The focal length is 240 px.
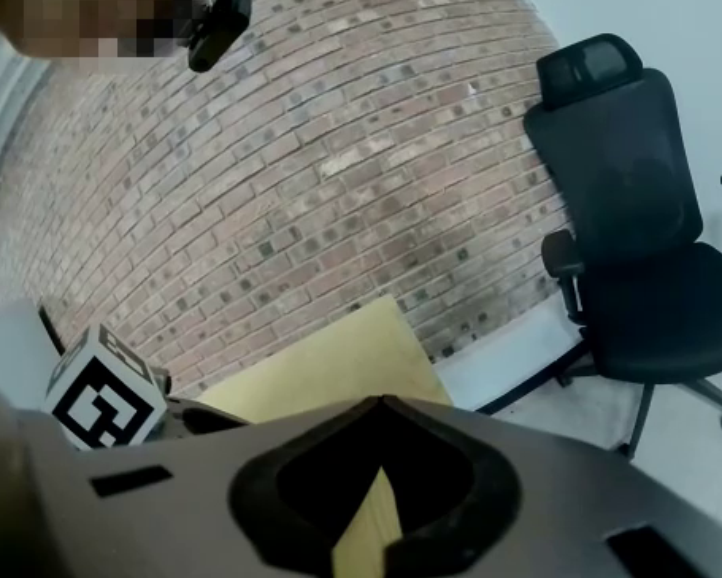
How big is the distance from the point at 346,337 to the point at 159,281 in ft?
2.440

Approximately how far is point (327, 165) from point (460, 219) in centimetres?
43.6

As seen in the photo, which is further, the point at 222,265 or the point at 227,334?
the point at 227,334

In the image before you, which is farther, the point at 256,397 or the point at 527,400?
the point at 527,400

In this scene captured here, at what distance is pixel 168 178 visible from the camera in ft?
2.048

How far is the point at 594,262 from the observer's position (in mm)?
553

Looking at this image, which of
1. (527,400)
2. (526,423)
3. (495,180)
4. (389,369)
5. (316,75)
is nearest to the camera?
(389,369)

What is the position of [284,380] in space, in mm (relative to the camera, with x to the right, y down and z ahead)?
(-143, 171, 429)

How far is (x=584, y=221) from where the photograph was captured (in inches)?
21.19

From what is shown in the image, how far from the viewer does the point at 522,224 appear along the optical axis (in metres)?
0.691

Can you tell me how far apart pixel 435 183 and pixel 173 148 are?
0.847 meters

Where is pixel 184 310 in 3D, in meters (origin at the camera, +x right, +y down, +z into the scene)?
(-0.623, 0.081, 0.752)

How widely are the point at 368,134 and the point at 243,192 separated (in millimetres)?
409

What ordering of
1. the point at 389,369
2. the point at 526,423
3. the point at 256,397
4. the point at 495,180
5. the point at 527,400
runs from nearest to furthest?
the point at 389,369, the point at 256,397, the point at 495,180, the point at 526,423, the point at 527,400

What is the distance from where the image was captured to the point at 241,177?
63.8 centimetres

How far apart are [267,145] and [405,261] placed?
1.781ft

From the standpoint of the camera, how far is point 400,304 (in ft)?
2.499

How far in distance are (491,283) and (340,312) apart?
0.519 meters

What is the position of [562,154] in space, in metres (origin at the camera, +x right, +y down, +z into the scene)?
(0.614, -0.409, 0.525)

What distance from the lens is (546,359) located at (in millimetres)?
782

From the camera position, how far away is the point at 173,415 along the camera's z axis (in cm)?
17.8

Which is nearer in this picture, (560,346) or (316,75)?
(316,75)

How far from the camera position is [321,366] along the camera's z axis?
40.4 cm
